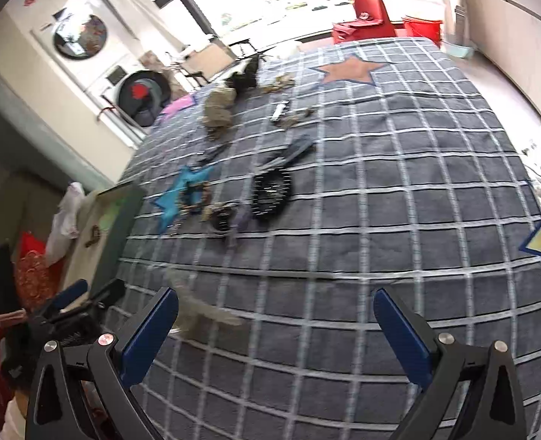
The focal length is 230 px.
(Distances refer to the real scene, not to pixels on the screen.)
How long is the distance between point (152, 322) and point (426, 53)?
0.519 meters

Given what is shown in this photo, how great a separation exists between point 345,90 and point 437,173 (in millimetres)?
192

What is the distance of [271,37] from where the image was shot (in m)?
1.599

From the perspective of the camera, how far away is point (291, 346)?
0.161 m

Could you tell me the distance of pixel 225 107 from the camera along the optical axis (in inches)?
14.55

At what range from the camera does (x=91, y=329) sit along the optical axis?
12.7cm

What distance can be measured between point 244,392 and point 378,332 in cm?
11.8

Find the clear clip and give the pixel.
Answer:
[202, 311]

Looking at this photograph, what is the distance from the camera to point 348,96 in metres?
0.279

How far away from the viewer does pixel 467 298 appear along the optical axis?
0.117 m

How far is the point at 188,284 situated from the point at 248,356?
10.4 cm

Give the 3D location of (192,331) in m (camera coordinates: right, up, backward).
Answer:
(-0.078, -0.110, -0.203)

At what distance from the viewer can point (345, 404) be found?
120 millimetres

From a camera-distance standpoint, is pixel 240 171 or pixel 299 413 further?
pixel 240 171

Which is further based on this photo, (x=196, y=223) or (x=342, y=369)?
(x=196, y=223)

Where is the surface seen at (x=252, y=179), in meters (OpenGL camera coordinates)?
(-0.021, 0.048, -0.270)

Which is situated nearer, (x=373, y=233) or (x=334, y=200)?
(x=373, y=233)

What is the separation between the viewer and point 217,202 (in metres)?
0.277
